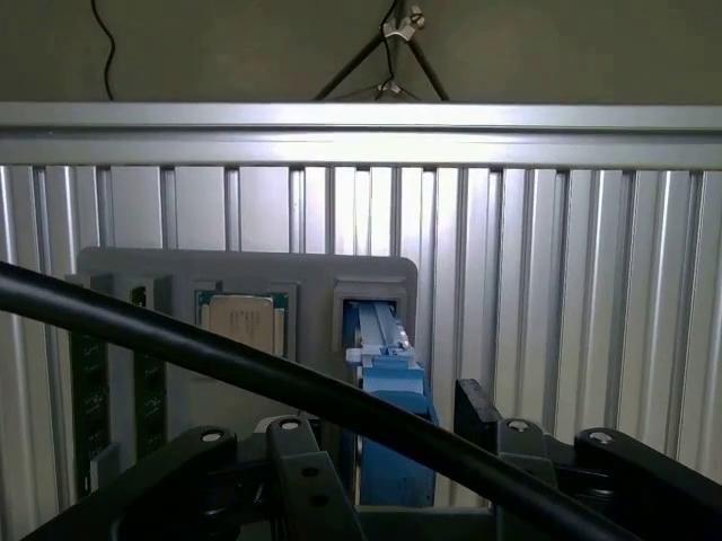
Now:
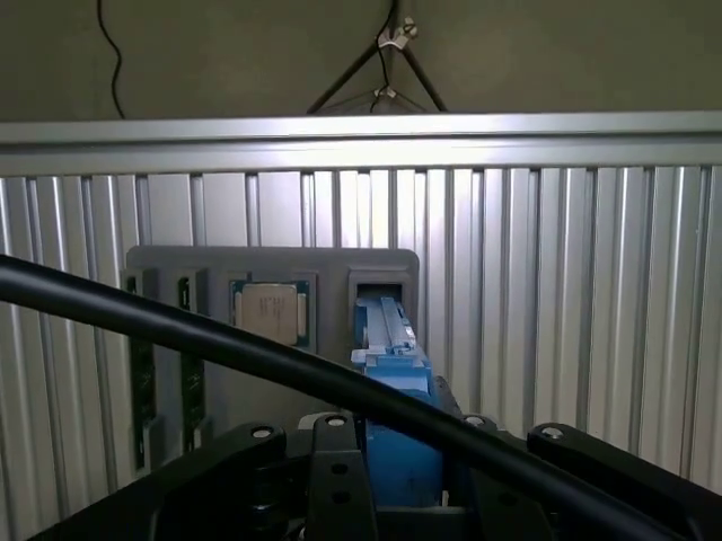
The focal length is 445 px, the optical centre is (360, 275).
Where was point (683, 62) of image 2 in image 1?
[701, 62]
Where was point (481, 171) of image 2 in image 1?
[499, 171]
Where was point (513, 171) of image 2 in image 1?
[537, 172]
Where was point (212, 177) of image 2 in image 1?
[186, 171]
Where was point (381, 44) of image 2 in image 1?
[387, 34]
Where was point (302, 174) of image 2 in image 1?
[291, 169]
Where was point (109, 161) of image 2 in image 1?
[67, 150]
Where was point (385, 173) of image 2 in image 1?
[387, 170]
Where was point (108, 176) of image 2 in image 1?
[65, 167]
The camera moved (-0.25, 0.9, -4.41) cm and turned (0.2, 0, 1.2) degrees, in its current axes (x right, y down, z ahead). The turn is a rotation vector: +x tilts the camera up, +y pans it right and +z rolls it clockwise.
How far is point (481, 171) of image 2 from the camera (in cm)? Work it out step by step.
Same point in image 1: (499, 171)
Lens distortion: small
With the camera's turn undone = (499, 171) rotated by (-0.2, 0, -1.2) degrees = (497, 170)
Disparity in x = 497 - 481 = 16 px
Pixels from centre = 497 - 360 = 137 px
Depth = (focal length × move right - pixels from centre × move ahead) / disparity = (445 × (-0.25) - 137 × (-4.41)) / 16 = (-111.25 - (-604.17)) / 16 = 492.92 / 16 = 30.8 cm
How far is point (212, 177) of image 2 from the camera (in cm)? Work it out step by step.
Same point in image 1: (186, 171)
Lens distortion: small
With the camera's turn undone = (186, 171) rotated by (-0.2, 0, -1.2) degrees = (184, 176)
Disparity in x = 184 - 212 = -28 px
Pixels from centre = 184 - 360 = -176 px
Depth = (focal length × move right - pixels from centre × move ahead) / disparity = (445 × (-0.25) - (-176) × (-4.41)) / (-28) = (-111.25 - 776.16) / (-28) = -887.41 / (-28) = 31.7 cm
